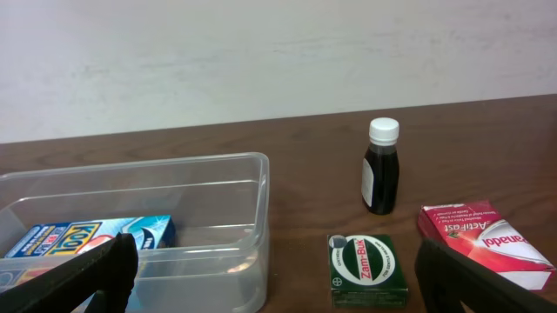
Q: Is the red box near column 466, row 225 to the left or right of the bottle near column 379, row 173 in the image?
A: right
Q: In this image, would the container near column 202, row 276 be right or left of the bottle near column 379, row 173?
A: left
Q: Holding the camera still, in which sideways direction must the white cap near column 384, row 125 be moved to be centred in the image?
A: left
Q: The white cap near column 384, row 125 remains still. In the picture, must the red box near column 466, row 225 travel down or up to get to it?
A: up
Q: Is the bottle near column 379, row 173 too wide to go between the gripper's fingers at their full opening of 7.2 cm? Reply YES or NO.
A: NO
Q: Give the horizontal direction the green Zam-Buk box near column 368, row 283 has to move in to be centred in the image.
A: left
